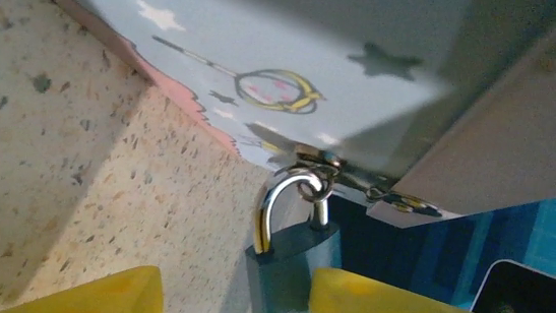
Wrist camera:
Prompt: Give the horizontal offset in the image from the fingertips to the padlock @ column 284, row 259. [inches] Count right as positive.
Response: +0.4

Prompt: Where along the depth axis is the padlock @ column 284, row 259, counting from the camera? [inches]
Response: 3.6

